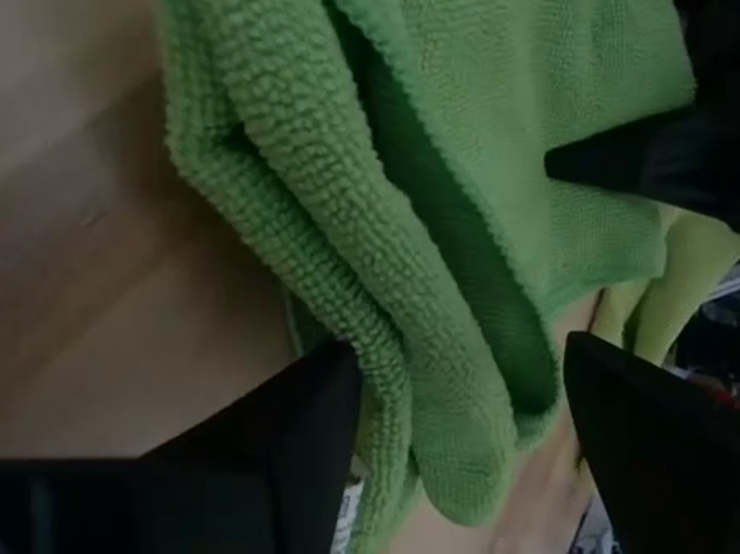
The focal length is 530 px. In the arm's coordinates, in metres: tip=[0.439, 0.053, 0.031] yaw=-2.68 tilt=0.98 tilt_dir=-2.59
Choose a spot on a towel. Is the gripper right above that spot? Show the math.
Towel: at (380, 84)
Where the gripper would land: (469, 355)
Error right in the picture ≈ -0.009 m
Error up in the picture ≈ 0.053 m
Picture right, in the arm's axes = (cos(yaw), sin(yaw)) = (cos(-2.68), sin(-2.68)) = (-0.895, -0.445)
Picture up, in the arm's axes = (-sin(yaw), cos(yaw)) = (0.445, -0.895)
Move = error right × picture right + error up × picture up = -0.009 × (-0.895, -0.445) + 0.053 × (0.445, -0.895) = (0.032, -0.043) m
Target = tip + move = (0.439, 0.053) + (0.032, -0.043) = (0.471, 0.010) m
Length of the move = √(0.032² + (-0.043)²) = 0.054 m
Lined up (within 0.02 m)? 0.054 ≥ 0.02, so no
